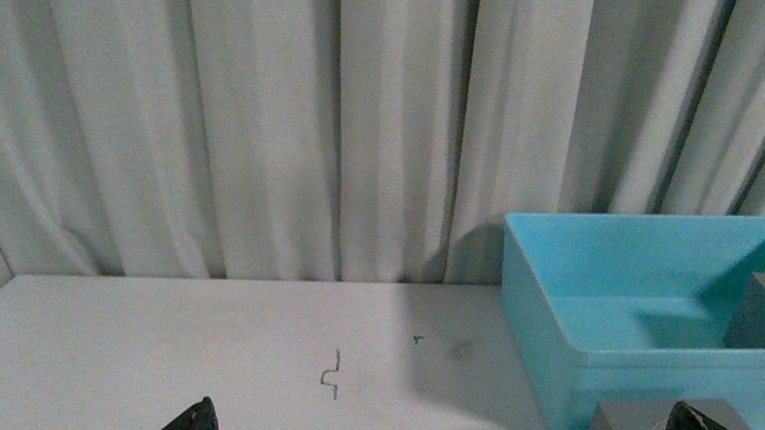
The gap from the gripper tips to the box at pixel (588, 353) is around 300 mm.
